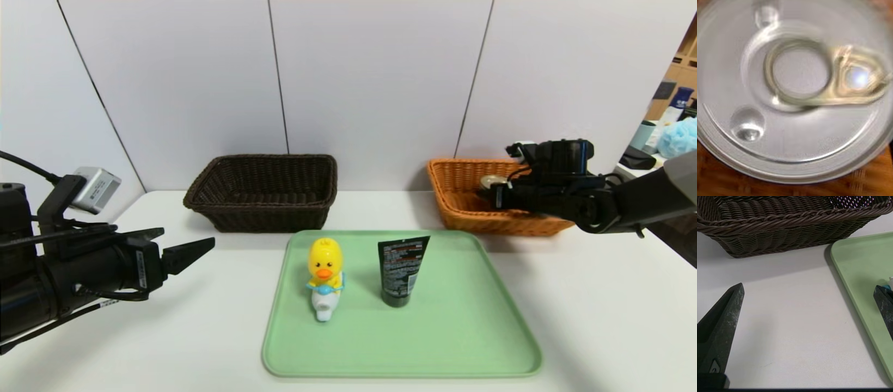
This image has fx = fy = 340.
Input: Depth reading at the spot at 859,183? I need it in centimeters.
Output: approximately 15.0 centimetres
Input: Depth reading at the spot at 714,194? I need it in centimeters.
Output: approximately 14.3 centimetres
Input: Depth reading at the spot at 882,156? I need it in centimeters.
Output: approximately 15.5 centimetres
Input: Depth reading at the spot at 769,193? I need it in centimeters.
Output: approximately 14.5 centimetres
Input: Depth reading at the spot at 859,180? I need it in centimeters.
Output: approximately 15.0 centimetres
